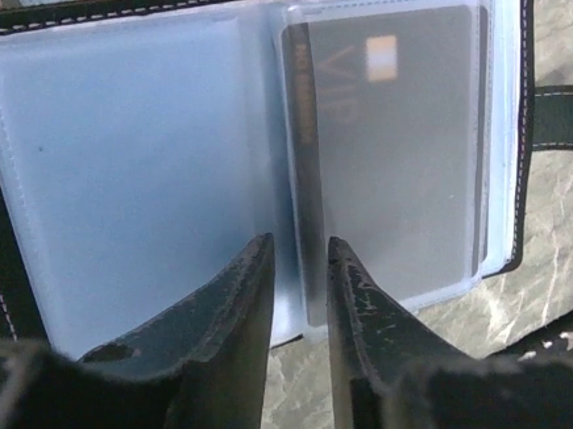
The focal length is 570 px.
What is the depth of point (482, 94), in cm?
16.6
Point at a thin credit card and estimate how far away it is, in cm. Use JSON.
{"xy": [385, 105], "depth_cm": 15.1}
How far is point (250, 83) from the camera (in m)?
0.14
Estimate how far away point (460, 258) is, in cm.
18.1
